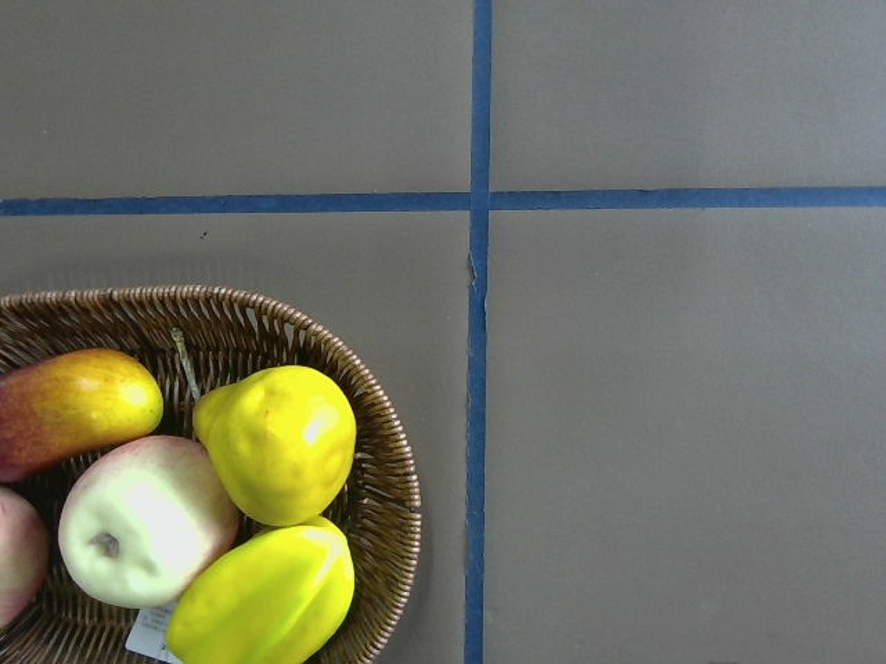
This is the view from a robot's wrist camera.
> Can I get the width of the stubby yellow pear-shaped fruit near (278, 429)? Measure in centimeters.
6.5
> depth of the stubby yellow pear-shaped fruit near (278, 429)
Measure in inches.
11.1
